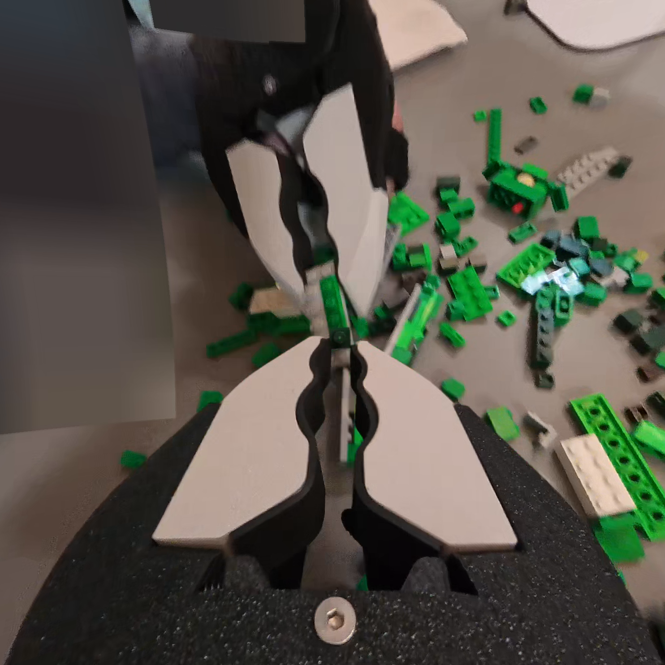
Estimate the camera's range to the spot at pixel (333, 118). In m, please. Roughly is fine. Around 0.16 m.
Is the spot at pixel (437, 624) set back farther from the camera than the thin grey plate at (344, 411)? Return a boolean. False
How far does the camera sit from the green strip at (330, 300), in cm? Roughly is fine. Roughly 16 cm from the viewpoint.
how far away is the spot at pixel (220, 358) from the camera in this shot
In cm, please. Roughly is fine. The spot at pixel (220, 358) sits about 23 cm away.
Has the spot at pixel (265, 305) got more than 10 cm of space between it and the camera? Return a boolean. True
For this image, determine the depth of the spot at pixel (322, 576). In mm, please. I'd say 154 mm.
